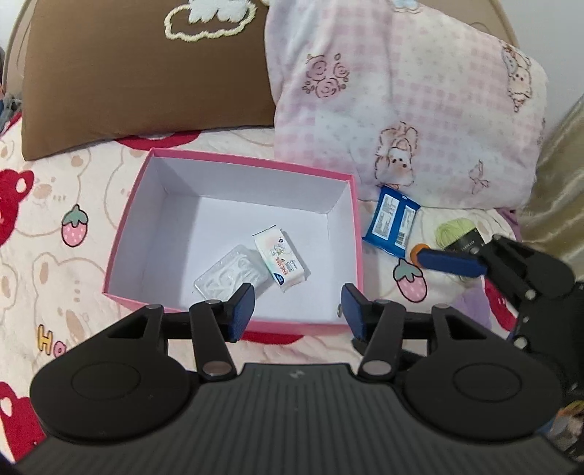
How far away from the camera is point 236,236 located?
0.403m

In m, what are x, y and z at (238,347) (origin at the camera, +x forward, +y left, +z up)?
(0.320, 0.073, -0.154)

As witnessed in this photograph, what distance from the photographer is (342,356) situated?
347 mm

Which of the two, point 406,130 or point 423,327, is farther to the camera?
point 406,130

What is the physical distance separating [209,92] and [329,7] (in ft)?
0.782

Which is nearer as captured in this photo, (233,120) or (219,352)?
(219,352)

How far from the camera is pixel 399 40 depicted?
338mm

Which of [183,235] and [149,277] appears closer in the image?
[149,277]

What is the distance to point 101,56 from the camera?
313 mm

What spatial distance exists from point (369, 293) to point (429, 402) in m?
0.377

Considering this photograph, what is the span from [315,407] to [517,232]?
2.435 feet

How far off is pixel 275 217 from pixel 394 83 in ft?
0.967

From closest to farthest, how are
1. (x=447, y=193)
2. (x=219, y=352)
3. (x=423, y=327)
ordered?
(x=219, y=352) → (x=423, y=327) → (x=447, y=193)

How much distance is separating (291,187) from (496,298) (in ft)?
1.539

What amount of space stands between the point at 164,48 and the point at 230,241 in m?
0.337

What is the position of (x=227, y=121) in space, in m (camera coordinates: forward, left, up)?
(0.464, 0.124, 0.192)

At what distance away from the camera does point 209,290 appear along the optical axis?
0.331 meters

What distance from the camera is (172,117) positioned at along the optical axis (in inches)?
16.70

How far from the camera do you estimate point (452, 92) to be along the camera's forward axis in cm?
38.5

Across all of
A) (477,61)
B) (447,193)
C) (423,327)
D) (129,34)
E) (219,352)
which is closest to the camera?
(219,352)

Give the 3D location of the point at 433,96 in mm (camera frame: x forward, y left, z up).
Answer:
(391, -237, 224)

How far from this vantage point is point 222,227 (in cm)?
40.5

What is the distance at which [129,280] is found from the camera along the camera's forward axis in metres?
0.291
